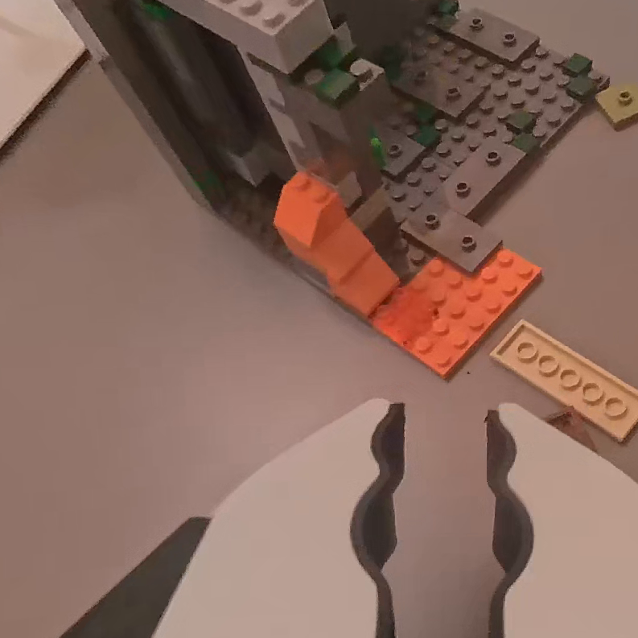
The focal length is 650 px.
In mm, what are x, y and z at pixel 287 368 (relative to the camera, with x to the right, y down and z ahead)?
(-8, 19, 219)

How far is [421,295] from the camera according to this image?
0.21 m

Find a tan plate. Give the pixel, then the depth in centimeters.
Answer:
(571, 379), 18.3 centimeters

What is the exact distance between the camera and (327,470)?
0.335ft

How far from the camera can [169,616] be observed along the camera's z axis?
7.7cm

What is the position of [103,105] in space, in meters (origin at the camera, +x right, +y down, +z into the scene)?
(-0.084, -0.081, 0.322)

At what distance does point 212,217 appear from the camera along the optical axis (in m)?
0.27

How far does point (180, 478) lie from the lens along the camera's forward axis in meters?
0.21

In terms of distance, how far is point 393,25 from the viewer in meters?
0.28

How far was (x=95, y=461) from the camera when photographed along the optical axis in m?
0.22

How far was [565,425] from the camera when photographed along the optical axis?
178mm

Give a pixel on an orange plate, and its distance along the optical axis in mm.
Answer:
(464, 312), 205 mm
